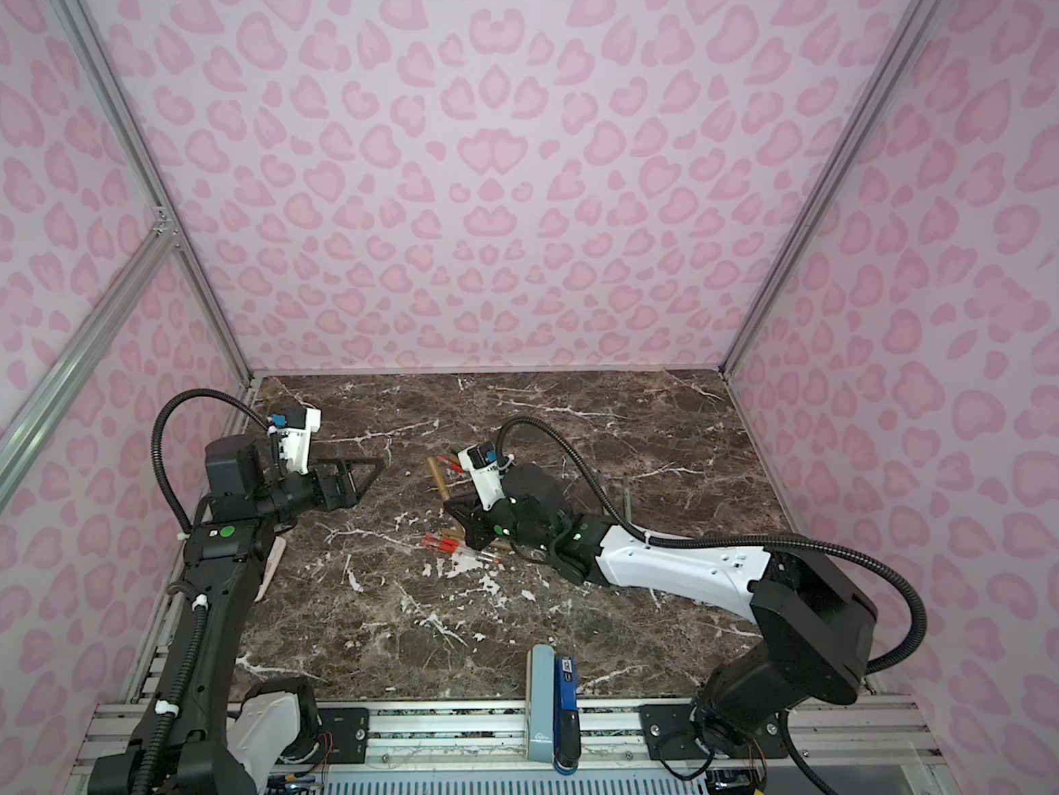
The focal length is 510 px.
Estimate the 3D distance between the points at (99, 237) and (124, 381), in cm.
23.1
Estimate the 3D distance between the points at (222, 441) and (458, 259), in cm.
61.9
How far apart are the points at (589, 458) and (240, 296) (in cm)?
82.8
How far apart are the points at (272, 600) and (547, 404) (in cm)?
68.8
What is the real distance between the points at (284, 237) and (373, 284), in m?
0.195
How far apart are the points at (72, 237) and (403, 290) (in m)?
0.569
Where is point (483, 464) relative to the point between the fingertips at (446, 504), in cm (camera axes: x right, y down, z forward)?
5.4, -7.5, -10.5
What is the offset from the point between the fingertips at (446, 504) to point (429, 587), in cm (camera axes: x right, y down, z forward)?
-3.3, 16.2, 8.1
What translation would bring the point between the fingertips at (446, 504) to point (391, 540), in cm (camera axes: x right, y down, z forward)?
-10.7, 9.3, 13.9
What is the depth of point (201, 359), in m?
1.099
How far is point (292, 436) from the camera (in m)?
0.686
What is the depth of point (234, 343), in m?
1.180
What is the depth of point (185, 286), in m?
1.035
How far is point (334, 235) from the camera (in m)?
1.001
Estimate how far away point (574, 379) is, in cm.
121.5
